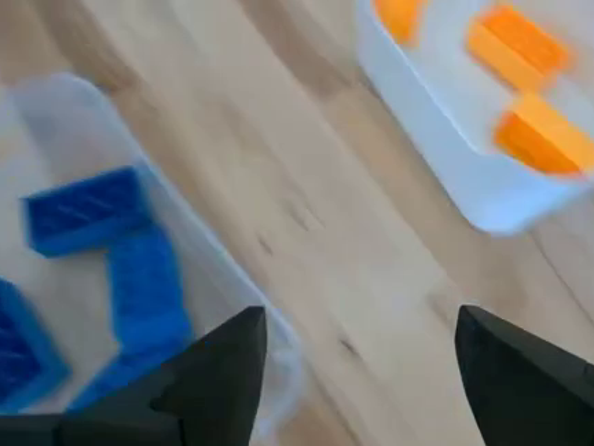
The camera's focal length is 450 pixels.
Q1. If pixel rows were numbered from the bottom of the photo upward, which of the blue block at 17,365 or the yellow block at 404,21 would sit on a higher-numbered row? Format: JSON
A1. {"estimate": "the yellow block"}

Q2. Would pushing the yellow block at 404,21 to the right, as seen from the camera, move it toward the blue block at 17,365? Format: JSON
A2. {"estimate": "no"}

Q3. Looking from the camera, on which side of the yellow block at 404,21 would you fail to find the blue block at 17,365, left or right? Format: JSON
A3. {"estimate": "right"}

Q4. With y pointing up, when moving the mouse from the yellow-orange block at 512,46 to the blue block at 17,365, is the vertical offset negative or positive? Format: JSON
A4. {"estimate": "negative"}

